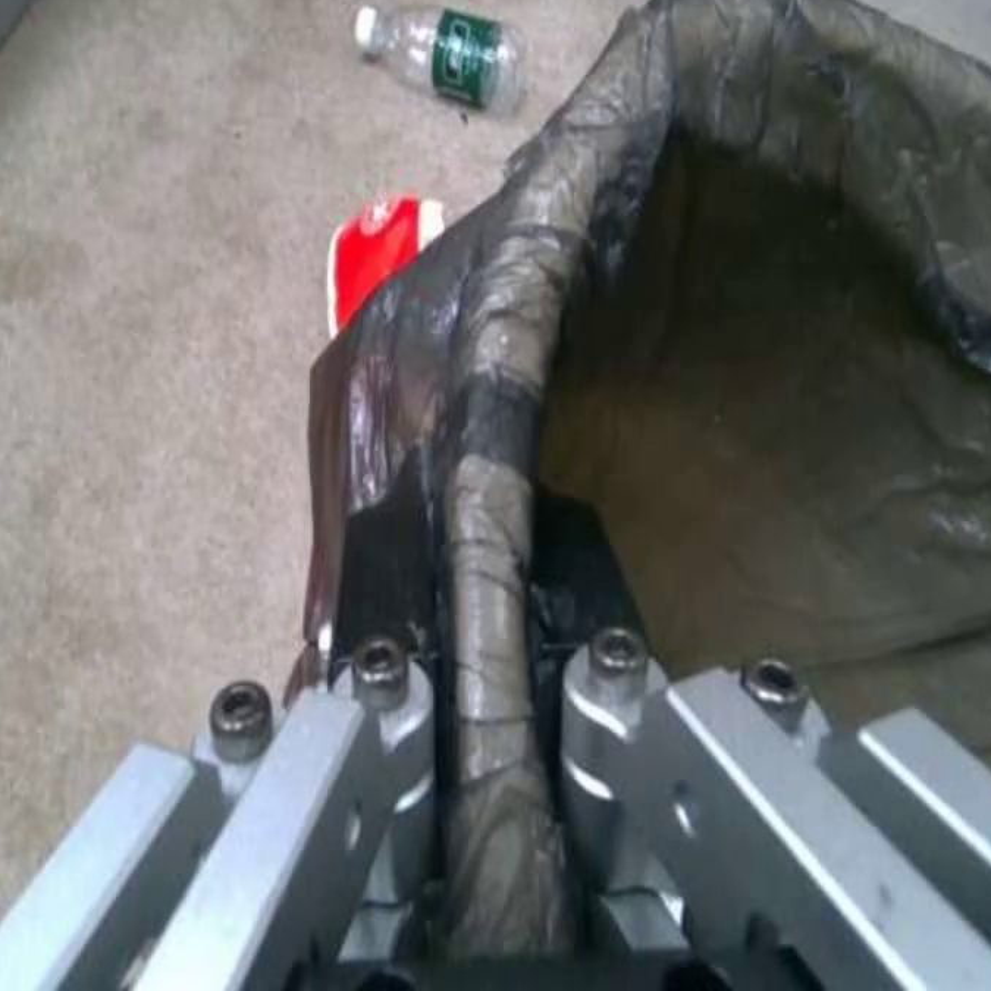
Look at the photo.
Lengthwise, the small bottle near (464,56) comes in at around 18.0 centimetres.
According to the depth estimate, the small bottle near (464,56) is 71.2 centimetres from the camera.
